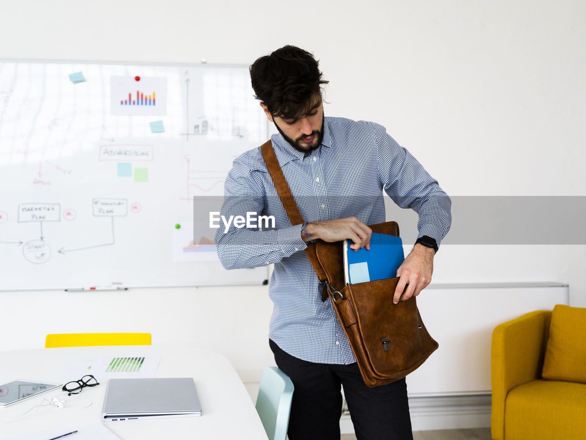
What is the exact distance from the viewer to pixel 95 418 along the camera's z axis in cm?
120

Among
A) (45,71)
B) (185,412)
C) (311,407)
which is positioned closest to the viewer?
(185,412)

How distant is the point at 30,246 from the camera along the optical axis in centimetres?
263

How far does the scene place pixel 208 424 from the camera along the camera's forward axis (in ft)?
3.86

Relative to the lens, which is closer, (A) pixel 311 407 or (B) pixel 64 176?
(A) pixel 311 407

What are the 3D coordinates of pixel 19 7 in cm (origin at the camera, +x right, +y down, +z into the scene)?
(-141, -110, 261)

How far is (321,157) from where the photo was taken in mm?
1561

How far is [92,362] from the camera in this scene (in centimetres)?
167

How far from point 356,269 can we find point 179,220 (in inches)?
61.3

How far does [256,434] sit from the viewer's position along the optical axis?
1.12 m

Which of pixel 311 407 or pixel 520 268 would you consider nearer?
pixel 311 407

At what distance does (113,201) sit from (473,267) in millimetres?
2070

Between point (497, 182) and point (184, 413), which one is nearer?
point (184, 413)

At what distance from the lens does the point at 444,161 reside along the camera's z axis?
2932 millimetres

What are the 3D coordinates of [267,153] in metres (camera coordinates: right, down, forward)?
(-0.08, -0.21, 1.59)

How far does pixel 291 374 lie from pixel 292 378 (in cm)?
1

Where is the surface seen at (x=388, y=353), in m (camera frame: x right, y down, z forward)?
(0.26, 0.36, 1.37)

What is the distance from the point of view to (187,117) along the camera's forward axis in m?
2.73

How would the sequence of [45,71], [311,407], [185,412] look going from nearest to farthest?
1. [185,412]
2. [311,407]
3. [45,71]

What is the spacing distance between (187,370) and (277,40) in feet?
6.24

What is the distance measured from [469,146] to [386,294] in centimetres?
184

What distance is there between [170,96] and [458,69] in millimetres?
1636

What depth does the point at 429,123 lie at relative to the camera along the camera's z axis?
9.54 feet
